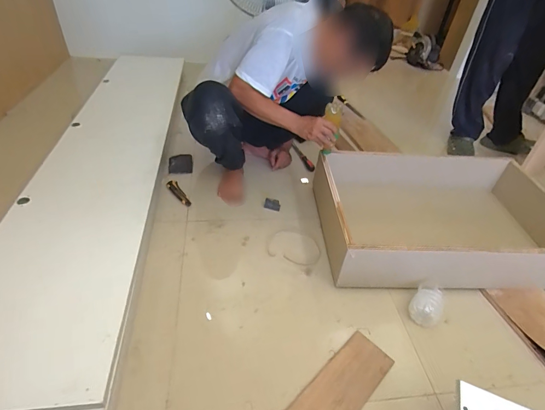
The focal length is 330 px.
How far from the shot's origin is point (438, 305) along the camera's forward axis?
877mm

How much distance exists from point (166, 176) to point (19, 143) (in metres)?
0.79

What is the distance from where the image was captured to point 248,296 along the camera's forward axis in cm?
94.4

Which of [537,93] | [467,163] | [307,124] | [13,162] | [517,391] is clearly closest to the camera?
[517,391]

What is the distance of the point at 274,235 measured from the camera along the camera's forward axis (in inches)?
44.60

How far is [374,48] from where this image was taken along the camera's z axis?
3.461 ft

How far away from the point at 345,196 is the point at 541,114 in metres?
1.67

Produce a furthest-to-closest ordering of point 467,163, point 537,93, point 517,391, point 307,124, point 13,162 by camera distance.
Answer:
point 537,93
point 13,162
point 467,163
point 307,124
point 517,391

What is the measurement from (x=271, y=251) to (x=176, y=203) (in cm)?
40.2

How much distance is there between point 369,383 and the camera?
2.527 ft

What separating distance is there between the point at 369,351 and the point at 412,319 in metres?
0.17

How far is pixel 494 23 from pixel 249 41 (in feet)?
3.36

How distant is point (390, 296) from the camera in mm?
971

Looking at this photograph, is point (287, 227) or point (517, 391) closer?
point (517, 391)

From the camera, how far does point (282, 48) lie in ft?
3.38

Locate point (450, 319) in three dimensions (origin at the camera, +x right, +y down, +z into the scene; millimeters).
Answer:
(490, 316, 919)

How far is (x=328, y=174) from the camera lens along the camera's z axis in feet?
3.77

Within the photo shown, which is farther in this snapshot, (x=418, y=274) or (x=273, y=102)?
(x=273, y=102)

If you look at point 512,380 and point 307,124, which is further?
point 307,124

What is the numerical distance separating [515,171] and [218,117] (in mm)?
1119

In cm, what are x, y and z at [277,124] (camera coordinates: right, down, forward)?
(1.8, -27.3, 112.7)

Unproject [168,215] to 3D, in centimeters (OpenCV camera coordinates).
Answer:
(-35.5, 3.6, 113.3)

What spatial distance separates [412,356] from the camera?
843 mm
